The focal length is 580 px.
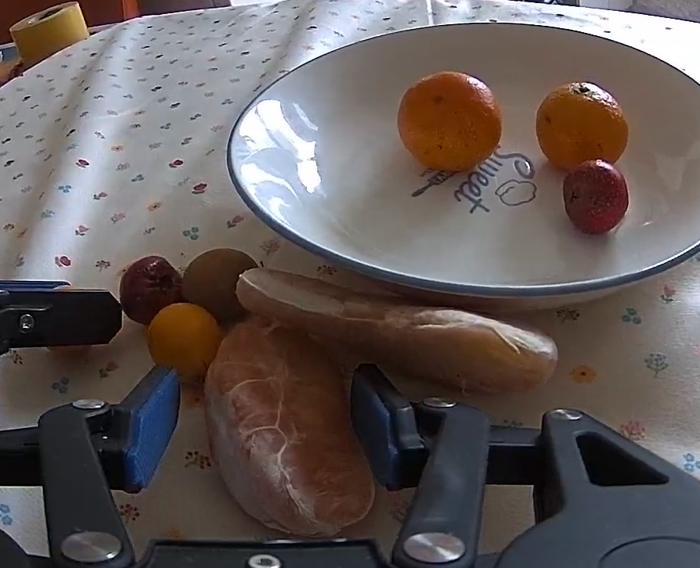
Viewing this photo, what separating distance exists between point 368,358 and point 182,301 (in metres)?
0.074

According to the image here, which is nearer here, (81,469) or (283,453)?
(81,469)

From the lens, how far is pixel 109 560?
0.053m

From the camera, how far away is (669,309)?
0.594 ft

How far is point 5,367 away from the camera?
194mm

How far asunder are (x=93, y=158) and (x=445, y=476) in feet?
0.957

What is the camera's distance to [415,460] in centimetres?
9.4

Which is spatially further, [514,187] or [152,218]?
[152,218]

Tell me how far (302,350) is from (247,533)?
0.055 metres

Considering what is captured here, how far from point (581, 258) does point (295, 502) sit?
0.130m

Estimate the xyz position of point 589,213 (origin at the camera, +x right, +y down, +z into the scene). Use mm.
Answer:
(87, -24, 198)

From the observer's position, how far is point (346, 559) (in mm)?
59

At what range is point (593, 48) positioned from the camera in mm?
263

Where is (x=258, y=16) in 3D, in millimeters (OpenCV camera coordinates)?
(-80, -249, 499)

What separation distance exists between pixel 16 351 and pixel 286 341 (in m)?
0.115

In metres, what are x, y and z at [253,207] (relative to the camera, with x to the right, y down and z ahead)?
(-0.031, -0.024, 0.183)

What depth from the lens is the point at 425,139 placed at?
236 millimetres

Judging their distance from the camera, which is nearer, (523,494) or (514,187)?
(523,494)

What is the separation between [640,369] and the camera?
0.540 feet

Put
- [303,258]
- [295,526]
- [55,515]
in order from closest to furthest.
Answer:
[55,515] < [295,526] < [303,258]

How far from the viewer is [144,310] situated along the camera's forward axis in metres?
0.195

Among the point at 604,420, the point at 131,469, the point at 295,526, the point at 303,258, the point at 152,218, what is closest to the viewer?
the point at 131,469

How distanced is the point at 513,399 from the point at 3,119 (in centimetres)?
43.3
